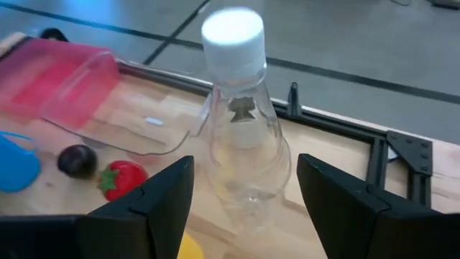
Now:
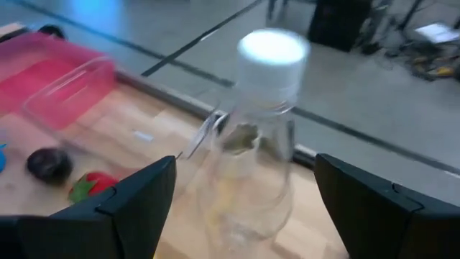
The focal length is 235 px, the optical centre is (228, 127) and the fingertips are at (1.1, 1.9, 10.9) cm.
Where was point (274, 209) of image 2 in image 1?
[275, 169]
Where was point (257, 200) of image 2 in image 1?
[259, 163]
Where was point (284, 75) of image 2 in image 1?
[241, 53]
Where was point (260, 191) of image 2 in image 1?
[260, 155]
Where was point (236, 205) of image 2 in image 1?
[238, 171]
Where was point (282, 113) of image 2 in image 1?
[258, 84]
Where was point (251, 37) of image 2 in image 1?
[211, 21]
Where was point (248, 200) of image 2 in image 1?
[248, 165]
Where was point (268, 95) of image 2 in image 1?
[237, 72]
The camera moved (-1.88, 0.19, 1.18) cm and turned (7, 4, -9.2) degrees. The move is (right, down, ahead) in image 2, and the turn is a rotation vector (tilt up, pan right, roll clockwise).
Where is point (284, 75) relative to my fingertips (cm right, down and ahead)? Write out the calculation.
Same point in image 1: (241, 53)
Lens distortion: small
Without the rotation = (241, 53) rotated by (-7, -4, 9.2) degrees = (234, 85)
Disparity in x = 234 - 284 = -50 px
Pixels from centre = 234 - 228 = 6 px
Depth = (focal length * move right - pixels from centre * move ahead) / disparity = (235 * (-1.88) - 6 * 1.18) / (-50) = (-441.8 - 7.08) / (-50) = -448.88 / (-50) = 9.0 cm
Right of the camera = (x - centre x) * depth / focal length = (284 - 228) * 9.0 / 235 = 2.1 cm
Down from the camera = (y - centre y) * depth / focal length = (75 - 127) * 9.0 / 235 = -2.0 cm
From the fingertips = (right, down, depth) - fingertips = (2.1, -2.0, 9.0) - (1.1, 1.9, 10.9) = (1.0, -3.9, -1.9) cm
If I closed now, would that point be between the fingertips? no
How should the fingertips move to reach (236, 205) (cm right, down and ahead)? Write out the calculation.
Same point in image 1: (238, 171)
Lens distortion: small
Without the rotation = (238, 171) rotated by (-7, -4, 9.2) degrees = (212, 201)
Disparity in x = 212 - 236 = -24 px
Pixels from centre = 212 - 228 = -16 px
Depth = (focal length * move right - pixels from centre * move ahead) / disparity = (235 * (-1.88) - (-16) * 1.18) / (-24) = (-441.8 - (-18.88)) / (-24) = -422.92 / (-24) = 17.6 cm
Right of the camera = (x - centre x) * depth / focal length = (236 - 228) * 17.6 / 235 = 0.6 cm
Down from the camera = (y - centre y) * depth / focal length = (205 - 127) * 17.6 / 235 = 5.8 cm
From the fingertips = (right, down, depth) - fingertips = (0.6, 5.8, 17.6) - (1.1, 1.9, 10.9) = (-0.5, 3.9, 6.7) cm
If I closed now, would that point be between the fingertips? no
